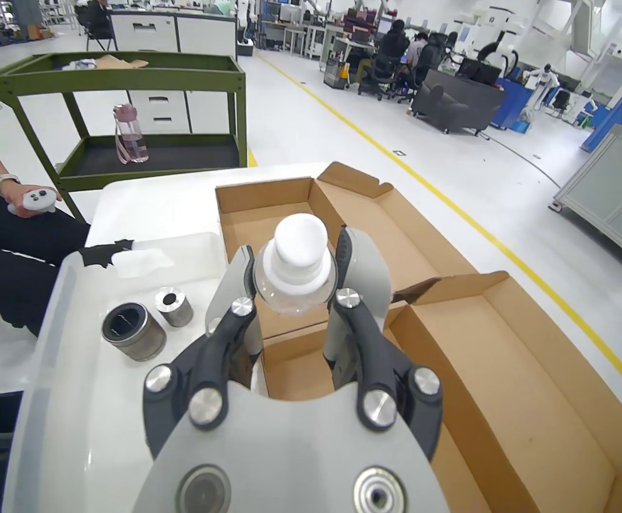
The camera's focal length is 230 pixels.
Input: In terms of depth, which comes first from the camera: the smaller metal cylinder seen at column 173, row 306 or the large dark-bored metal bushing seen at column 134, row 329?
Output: The large dark-bored metal bushing is closer to the camera.
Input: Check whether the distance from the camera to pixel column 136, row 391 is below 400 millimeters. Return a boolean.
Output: true
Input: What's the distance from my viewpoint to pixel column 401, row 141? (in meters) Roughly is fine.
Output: The camera is 2.56 meters from pixel column 401, row 141.
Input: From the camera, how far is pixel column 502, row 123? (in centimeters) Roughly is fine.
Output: 347 centimeters.
